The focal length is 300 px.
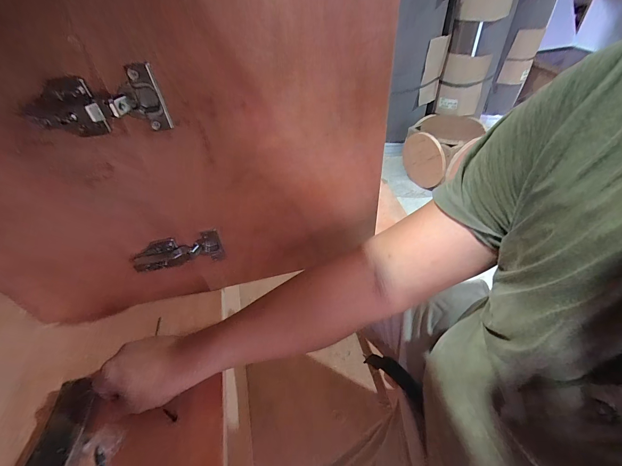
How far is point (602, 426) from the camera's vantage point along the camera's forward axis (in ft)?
0.594

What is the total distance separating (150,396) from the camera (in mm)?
332

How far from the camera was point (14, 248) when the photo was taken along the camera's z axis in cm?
38.0

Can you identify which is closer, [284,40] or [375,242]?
[284,40]

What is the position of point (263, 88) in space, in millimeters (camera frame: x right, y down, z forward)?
(-48, -146, 305)

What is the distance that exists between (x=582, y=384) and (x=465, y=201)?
0.151 m

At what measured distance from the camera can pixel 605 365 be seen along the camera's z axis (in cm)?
17.8

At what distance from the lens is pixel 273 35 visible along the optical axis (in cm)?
27.6

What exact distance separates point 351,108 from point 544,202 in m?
0.211

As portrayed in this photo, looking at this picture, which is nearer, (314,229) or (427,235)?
(427,235)

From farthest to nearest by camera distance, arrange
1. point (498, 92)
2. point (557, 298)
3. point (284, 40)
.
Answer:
point (498, 92), point (284, 40), point (557, 298)

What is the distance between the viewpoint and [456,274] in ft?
0.978

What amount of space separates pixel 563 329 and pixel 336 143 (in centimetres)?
27.4

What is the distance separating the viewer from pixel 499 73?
5.567 feet

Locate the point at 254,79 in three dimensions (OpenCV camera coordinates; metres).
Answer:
(-0.056, -0.152, 0.299)

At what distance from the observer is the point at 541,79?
200.2cm

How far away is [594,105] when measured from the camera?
0.196 m

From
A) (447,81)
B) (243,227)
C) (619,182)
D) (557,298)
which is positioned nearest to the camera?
(619,182)

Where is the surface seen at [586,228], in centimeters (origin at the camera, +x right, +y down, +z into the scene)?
(17.5, -0.3, 19.2)

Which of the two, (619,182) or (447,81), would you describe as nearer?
(619,182)

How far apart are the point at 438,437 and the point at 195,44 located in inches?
18.62

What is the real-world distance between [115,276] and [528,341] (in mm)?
509

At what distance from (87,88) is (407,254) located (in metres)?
0.346
